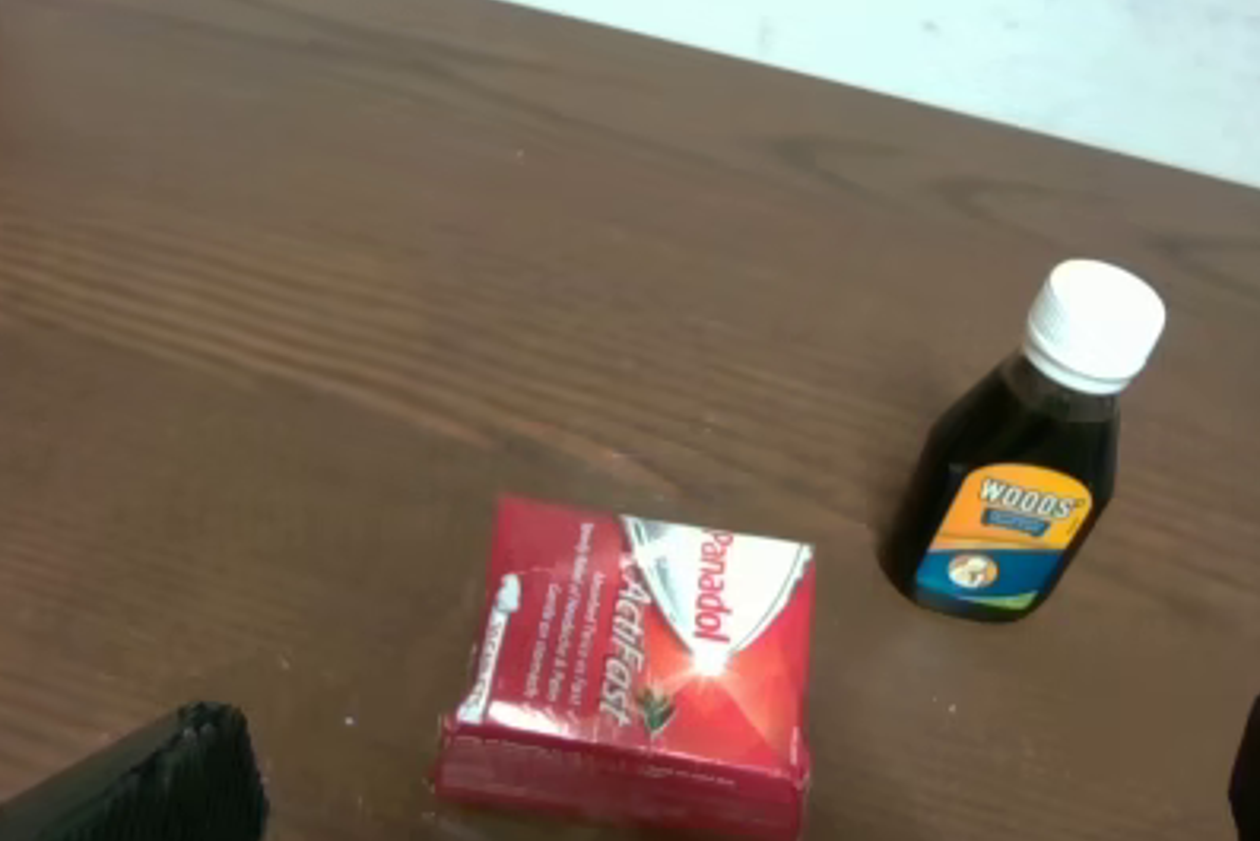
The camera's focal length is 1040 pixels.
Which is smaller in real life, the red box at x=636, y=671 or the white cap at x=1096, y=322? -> the white cap
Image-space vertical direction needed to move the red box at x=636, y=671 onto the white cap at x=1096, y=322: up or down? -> up
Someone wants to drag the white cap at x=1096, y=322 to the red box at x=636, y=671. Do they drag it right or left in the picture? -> left
